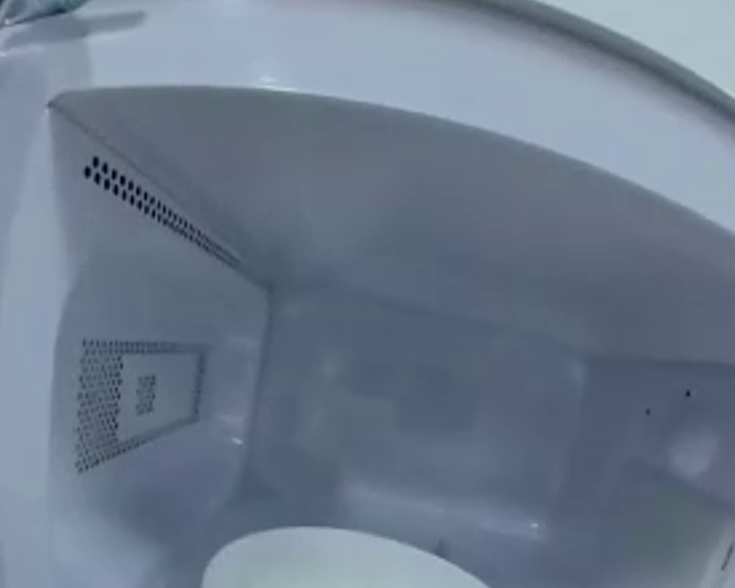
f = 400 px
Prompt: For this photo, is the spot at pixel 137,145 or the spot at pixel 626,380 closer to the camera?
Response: The spot at pixel 137,145 is nearer the lens.

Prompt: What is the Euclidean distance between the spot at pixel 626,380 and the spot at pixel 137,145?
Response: Roughly 318 millimetres.

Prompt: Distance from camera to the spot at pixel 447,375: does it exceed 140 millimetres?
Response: Yes

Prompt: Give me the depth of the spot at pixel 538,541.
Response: Roughly 281 millimetres from the viewpoint.

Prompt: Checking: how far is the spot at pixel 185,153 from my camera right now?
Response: Roughly 103 millimetres from the viewpoint.

